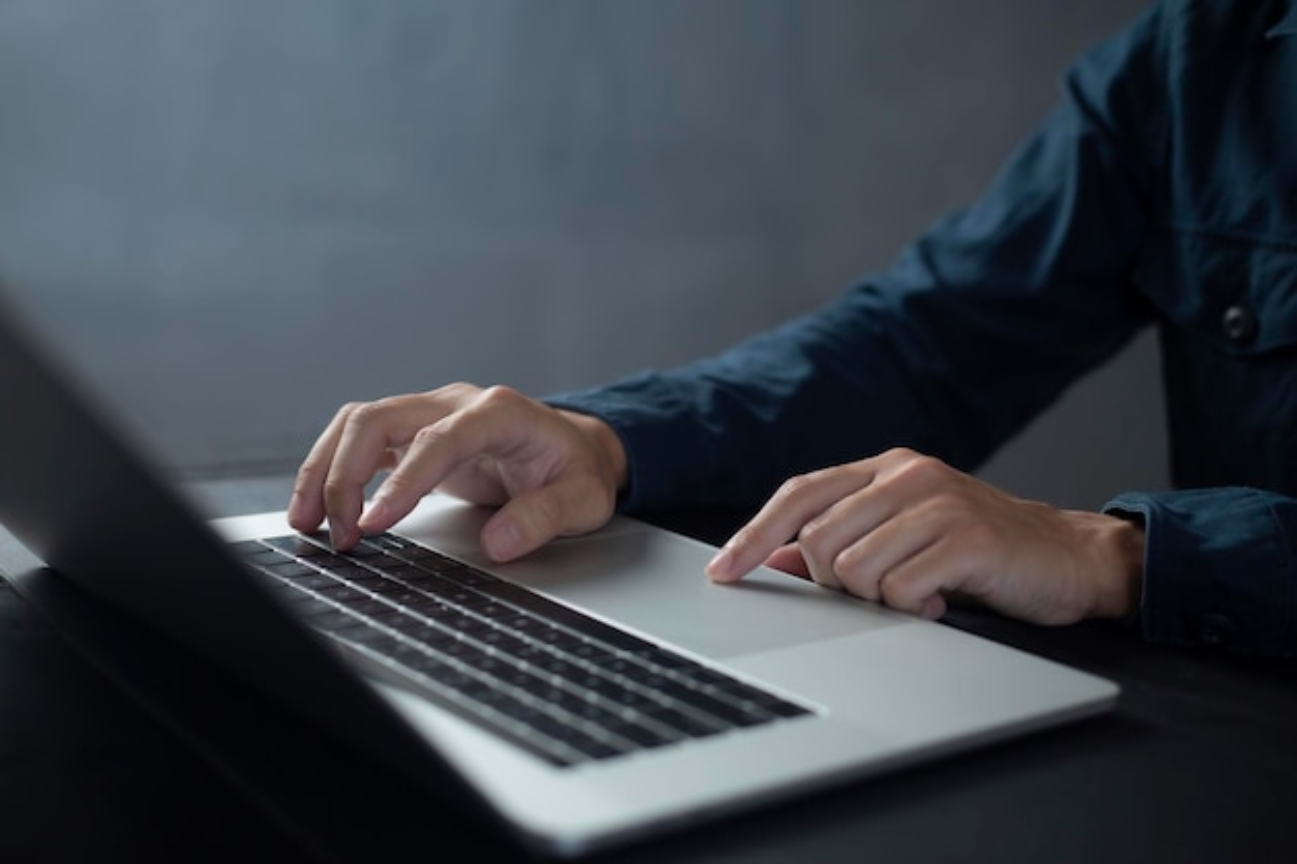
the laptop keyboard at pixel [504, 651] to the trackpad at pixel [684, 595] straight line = 0.125 m
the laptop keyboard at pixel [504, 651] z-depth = 0.859 m
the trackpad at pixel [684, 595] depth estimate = 0.963 m
